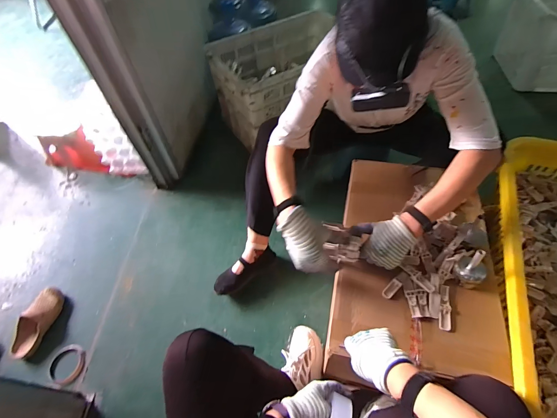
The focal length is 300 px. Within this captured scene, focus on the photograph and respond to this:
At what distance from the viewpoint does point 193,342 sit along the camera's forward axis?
0.58 m

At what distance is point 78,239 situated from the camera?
1.28 m

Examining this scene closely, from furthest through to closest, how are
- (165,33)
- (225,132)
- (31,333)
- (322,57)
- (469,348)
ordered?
(225,132)
(165,33)
(31,333)
(322,57)
(469,348)

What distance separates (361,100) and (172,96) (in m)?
1.02

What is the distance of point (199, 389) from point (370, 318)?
0.39 meters

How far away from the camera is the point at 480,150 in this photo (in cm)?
65.8

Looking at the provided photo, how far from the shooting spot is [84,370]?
0.99 m

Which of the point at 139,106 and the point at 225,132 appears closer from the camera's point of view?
the point at 139,106

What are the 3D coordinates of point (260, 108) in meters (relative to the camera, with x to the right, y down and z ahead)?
(-0.079, -0.439, 1.308)

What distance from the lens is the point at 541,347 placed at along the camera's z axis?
70.1cm

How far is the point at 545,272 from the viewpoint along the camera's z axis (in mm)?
745

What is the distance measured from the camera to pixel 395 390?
0.46 metres

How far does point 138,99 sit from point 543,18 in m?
2.06

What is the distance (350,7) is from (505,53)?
199.4 cm

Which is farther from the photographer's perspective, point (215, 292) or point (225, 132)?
point (225, 132)

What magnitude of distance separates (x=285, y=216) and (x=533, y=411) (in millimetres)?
548

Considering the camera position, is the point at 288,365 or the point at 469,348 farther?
the point at 288,365

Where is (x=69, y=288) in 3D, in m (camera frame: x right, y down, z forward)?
(-0.793, 0.301, 1.139)

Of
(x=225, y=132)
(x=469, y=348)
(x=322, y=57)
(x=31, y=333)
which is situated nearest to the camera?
(x=469, y=348)

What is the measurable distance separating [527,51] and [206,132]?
1.87 meters

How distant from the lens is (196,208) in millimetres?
1353

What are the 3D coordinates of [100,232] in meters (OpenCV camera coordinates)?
(-0.771, 0.104, 1.299)

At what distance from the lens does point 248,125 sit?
137.6cm
